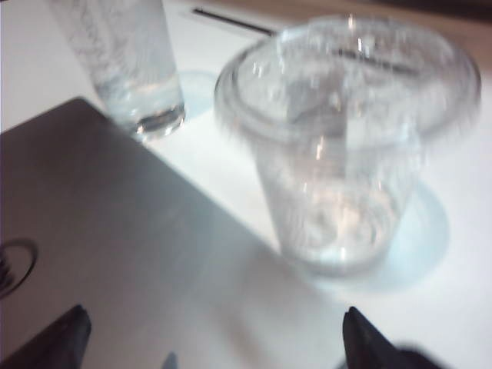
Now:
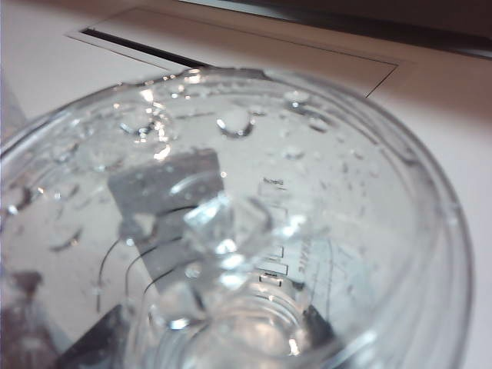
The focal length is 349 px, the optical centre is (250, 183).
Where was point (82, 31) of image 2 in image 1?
[193, 12]
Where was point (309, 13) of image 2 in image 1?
out of view
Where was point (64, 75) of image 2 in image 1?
[183, 46]
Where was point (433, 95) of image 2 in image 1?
out of view
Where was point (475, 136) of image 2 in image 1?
out of view
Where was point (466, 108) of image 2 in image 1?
out of view
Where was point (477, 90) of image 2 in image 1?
out of view
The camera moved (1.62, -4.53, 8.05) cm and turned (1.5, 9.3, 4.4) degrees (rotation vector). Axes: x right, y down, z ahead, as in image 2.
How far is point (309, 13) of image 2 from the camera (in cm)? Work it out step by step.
Match in image 1: out of view, so can't triangulate
Estimated depth ≈ 39.3 cm
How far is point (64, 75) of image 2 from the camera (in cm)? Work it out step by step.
Match in image 1: (183, 46)
Lens distortion: small
With the camera's turn undone = (183, 46) rotated by (-1.5, -9.3, -4.4) degrees = (112, 58)
Disparity in x = 112 − 64 = 48 px
Pixels from centre = 112 − 250 = -138 px
Depth = (focal length × move right − pixels from centre × move ahead) / disparity = (349 × 1.62 − (-138) × 8.05) / 48 = (565.38 − (-1110.9)) / 48 = 1676.28 / 48 = 34.9 cm
